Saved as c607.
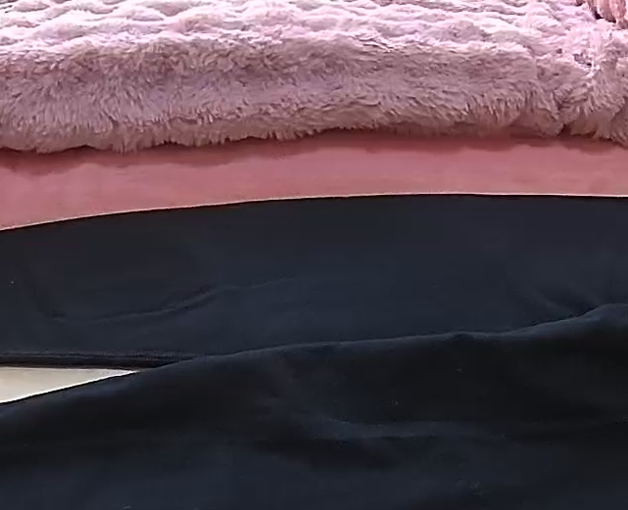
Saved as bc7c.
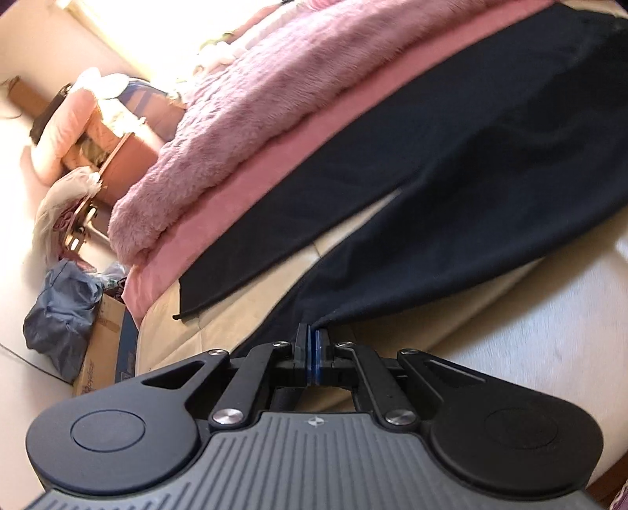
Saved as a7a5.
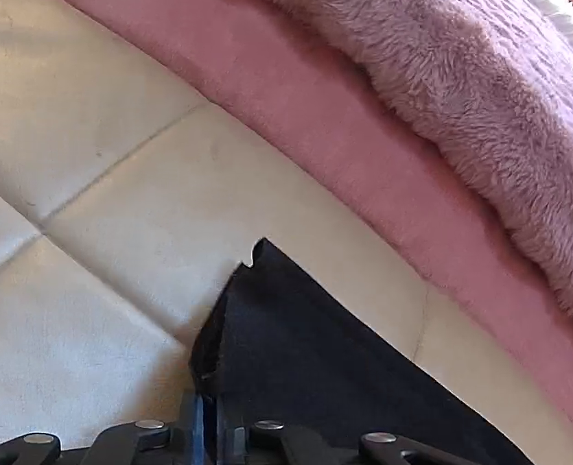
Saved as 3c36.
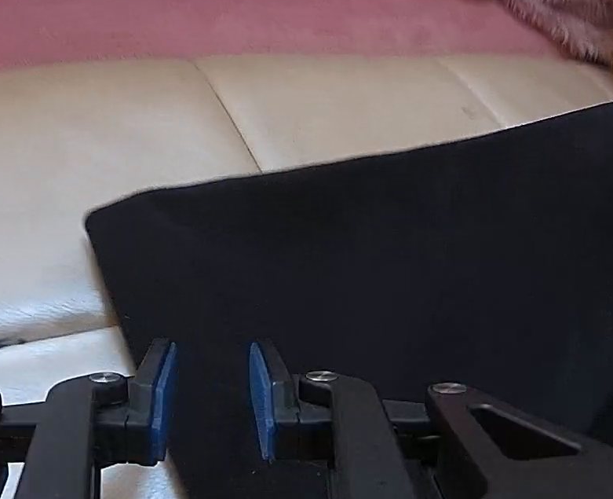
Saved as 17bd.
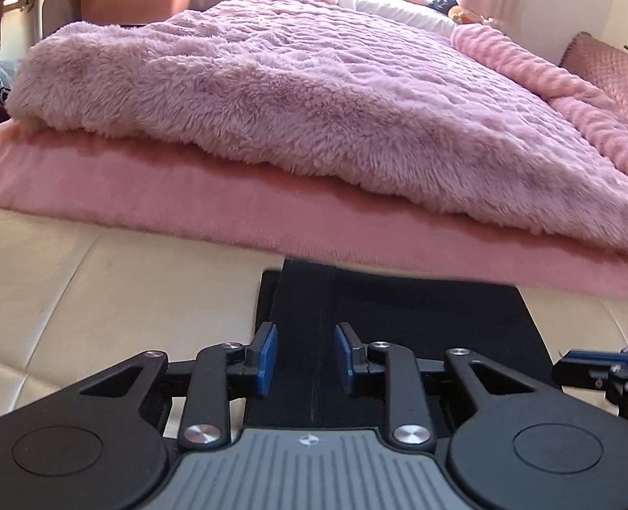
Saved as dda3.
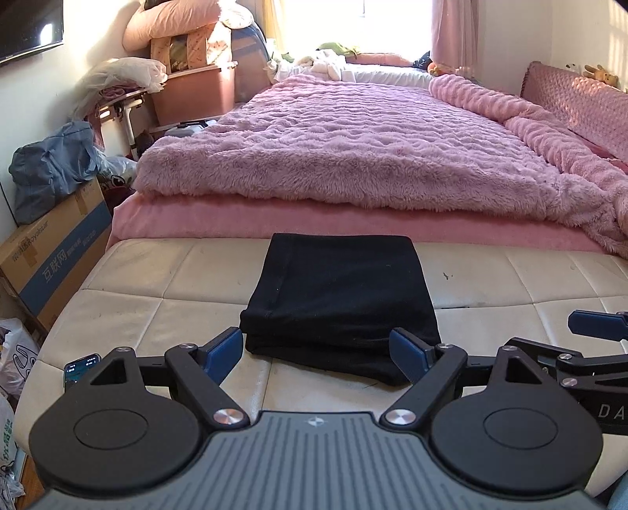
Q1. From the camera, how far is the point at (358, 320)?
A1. 13.9 inches

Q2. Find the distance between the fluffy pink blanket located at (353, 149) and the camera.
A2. 22.8 inches

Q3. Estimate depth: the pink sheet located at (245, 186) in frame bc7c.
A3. 16.8 inches

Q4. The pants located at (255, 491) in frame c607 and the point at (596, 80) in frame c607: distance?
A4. 21.5 inches

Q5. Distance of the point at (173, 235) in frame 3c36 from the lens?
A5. 9.5 inches

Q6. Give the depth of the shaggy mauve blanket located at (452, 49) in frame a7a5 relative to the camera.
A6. 13.8 inches

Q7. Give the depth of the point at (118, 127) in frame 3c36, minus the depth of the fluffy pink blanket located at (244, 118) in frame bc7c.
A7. -4.6 inches

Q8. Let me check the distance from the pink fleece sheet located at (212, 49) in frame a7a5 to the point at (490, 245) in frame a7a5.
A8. 10.1 inches

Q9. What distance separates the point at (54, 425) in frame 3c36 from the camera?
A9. 3.2 inches

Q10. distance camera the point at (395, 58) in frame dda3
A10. 81.9 inches

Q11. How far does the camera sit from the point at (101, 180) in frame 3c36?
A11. 10.2 inches

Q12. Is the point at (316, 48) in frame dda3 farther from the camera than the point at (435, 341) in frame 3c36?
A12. Yes

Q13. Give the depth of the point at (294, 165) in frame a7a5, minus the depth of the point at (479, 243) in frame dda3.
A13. -6.8 inches

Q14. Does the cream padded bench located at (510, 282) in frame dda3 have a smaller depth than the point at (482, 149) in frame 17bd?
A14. No

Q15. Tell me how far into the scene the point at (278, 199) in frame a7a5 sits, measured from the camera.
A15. 12.3 inches

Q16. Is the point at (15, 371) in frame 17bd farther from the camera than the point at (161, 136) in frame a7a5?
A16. No

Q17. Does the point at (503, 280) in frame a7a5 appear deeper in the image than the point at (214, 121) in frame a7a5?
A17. Yes

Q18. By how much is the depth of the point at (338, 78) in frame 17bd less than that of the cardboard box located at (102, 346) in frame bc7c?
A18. 24.1 inches

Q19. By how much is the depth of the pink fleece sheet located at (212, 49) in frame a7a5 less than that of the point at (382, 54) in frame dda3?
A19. 67.8 inches

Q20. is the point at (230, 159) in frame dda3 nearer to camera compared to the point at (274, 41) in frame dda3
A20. Yes

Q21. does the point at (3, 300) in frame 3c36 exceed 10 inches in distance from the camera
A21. No

